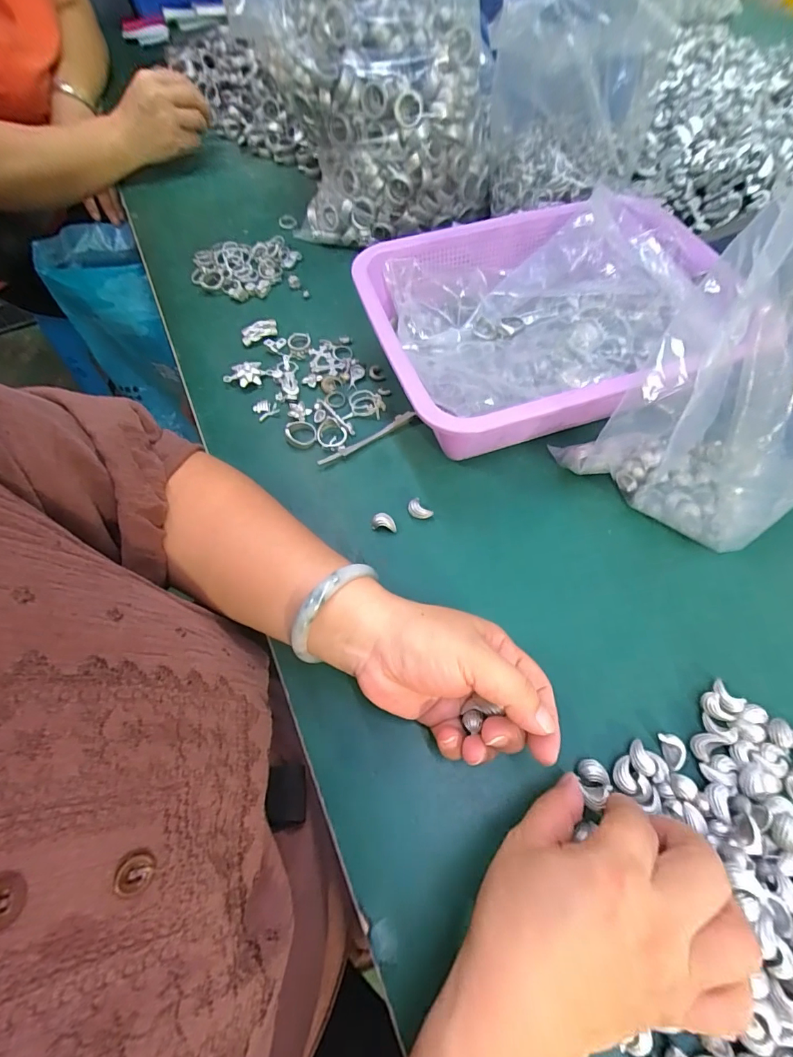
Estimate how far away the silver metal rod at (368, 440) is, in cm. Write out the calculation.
Edges: (320, 467), (414, 413)
True size ≈ 9.5 cm
Size in pixels = √((414 - 320)² + (467 - 413)²) = 108 px
Focal length ≈ 440 px
Distance from the camera = focal length · true size / size in pixels = 440 · 9.5 / 108 = 38.7 cm
